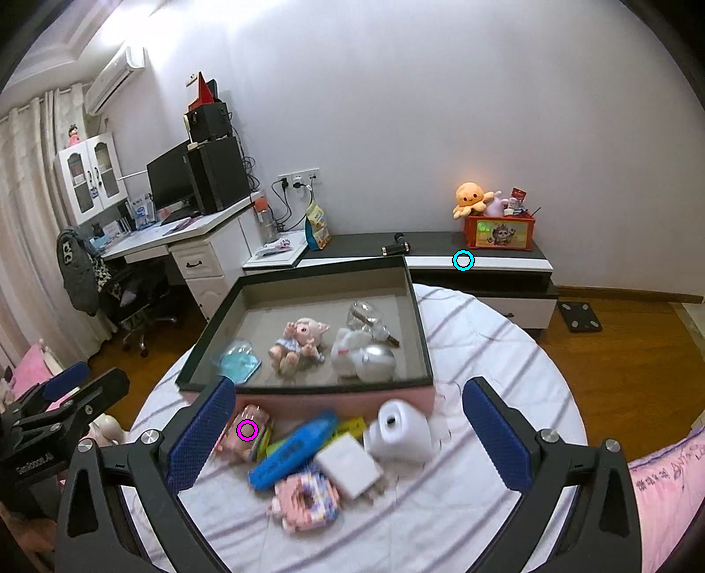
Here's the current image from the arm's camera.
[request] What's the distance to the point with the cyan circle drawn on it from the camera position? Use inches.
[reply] I'd estimate 41.9 inches.
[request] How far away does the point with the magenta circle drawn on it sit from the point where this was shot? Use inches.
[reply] I'd estimate 9.0 inches.
